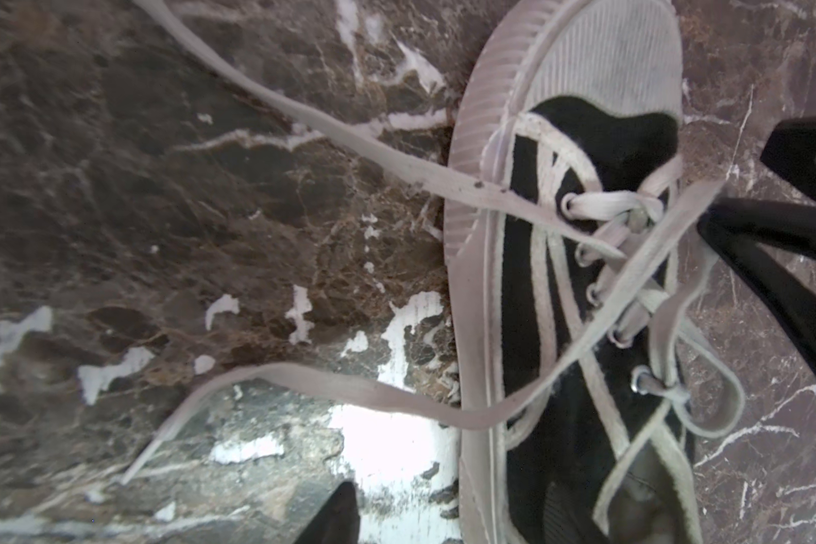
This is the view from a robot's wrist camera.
Distance from the fingertips to the sneaker seen at column 571, row 213: 94 mm.
